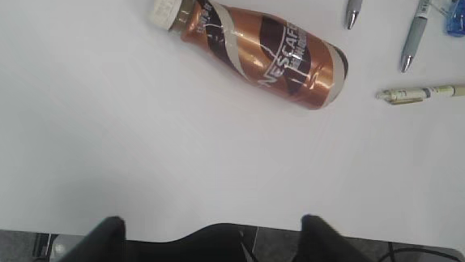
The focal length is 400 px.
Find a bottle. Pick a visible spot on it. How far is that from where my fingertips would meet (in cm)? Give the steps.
Where the fingertips would meet: at (214, 245), depth ≈ 12.0 cm
Bottle: at (273, 53), depth ≈ 30.2 cm
Ahead = object depth - fingertip depth = 30.2 - 12.0 = 18.2 cm
Right of the fingertips ≈ 4.8 cm
Down from the fingertips ≈ -9.7 cm
Distance = √(ahead² + right² + down²) = √(18.2² + 4.8² + (-9.7)²) = 21.2 cm
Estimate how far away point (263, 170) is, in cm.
37.7
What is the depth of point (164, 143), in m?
0.34
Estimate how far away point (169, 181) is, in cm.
34.9
